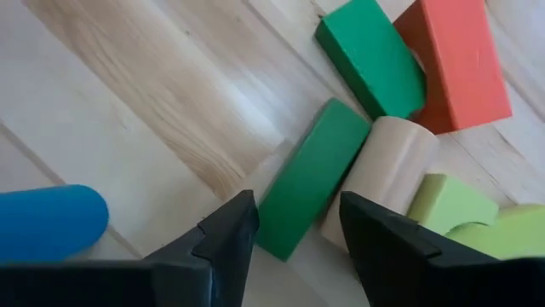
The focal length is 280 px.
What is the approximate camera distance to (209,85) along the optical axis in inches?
5.17

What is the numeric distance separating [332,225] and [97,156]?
0.361ft

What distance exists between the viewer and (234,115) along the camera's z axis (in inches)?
5.19

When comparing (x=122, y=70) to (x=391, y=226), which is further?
(x=122, y=70)

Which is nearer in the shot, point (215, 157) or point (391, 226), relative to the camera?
point (391, 226)

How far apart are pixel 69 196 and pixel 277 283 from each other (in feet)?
0.32

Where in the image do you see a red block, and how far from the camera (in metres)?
(451, 60), 0.111 metres

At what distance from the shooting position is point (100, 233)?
11.5cm

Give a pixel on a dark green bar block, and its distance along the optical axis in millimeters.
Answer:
(311, 180), 120 millimeters

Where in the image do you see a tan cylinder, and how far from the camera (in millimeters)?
(387, 174), 112 millimeters

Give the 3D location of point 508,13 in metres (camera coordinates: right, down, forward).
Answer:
(0.122, -0.075, 0.146)

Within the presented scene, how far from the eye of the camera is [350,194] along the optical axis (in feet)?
0.34

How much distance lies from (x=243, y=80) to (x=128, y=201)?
0.254 ft

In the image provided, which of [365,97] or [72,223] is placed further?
[365,97]

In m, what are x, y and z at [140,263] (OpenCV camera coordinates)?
(-0.018, 0.014, 0.035)

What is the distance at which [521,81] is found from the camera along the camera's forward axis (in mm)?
145

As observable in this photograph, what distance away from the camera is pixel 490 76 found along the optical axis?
0.11 m

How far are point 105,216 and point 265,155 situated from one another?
75mm

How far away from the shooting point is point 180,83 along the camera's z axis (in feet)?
0.43

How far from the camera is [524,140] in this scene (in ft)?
0.47
